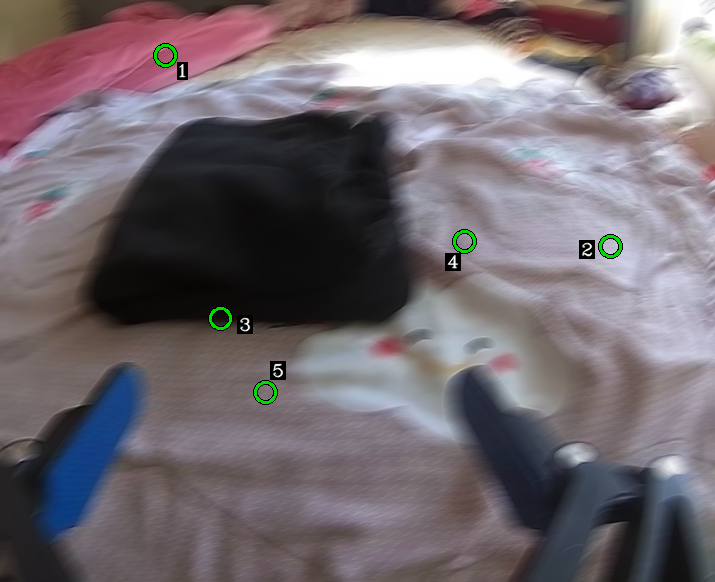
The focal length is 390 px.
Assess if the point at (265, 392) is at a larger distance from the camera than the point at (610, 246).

no

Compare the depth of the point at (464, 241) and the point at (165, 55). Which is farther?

the point at (165, 55)

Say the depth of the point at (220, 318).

218 mm

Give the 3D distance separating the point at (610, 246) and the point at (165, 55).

1045 mm

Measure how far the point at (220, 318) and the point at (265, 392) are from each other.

55 mm

